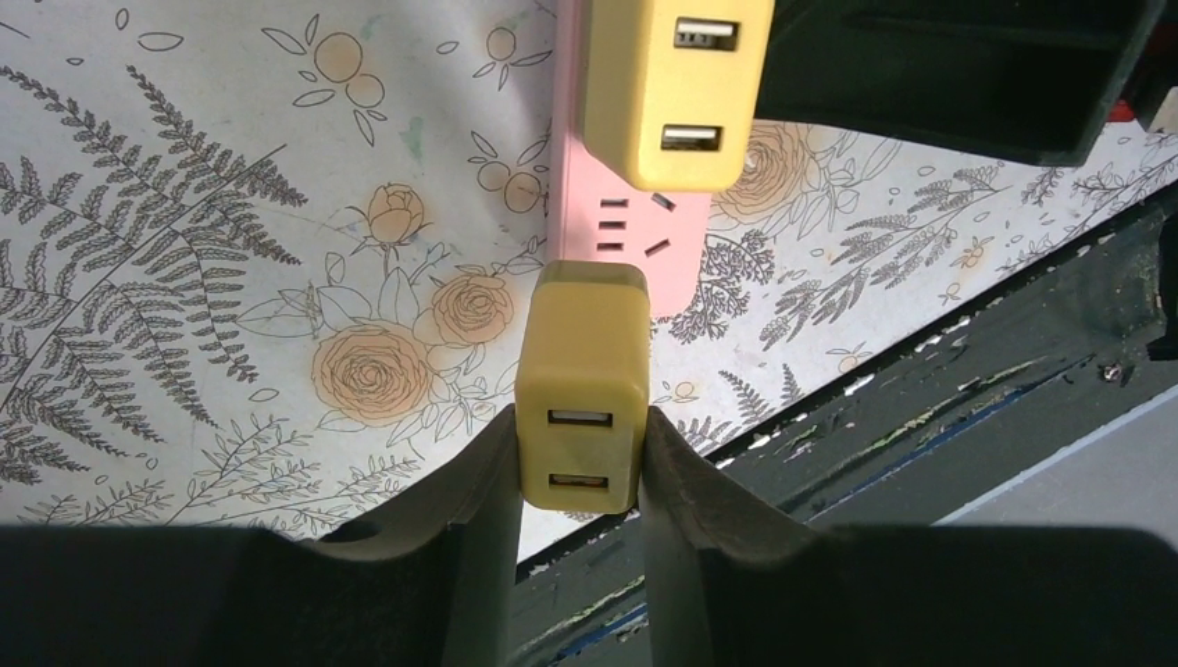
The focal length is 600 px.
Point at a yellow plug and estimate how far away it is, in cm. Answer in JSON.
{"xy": [582, 375], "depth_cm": 11.0}
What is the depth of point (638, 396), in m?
0.111
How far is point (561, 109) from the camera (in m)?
0.157
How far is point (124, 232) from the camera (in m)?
0.165
